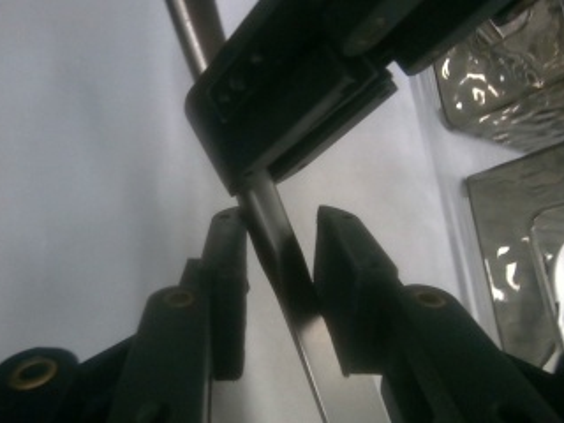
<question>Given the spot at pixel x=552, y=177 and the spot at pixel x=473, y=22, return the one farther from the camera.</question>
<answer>I'd go with the spot at pixel x=552, y=177.</answer>
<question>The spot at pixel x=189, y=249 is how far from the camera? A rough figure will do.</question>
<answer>13cm or so.</answer>
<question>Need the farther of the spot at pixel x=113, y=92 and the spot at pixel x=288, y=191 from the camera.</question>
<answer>That would be the spot at pixel x=288, y=191.</answer>
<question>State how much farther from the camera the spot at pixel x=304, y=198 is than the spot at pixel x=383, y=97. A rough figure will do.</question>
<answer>Estimated 9cm.</answer>
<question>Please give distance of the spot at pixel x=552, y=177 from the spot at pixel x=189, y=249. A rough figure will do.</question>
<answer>About 19cm apart.</answer>
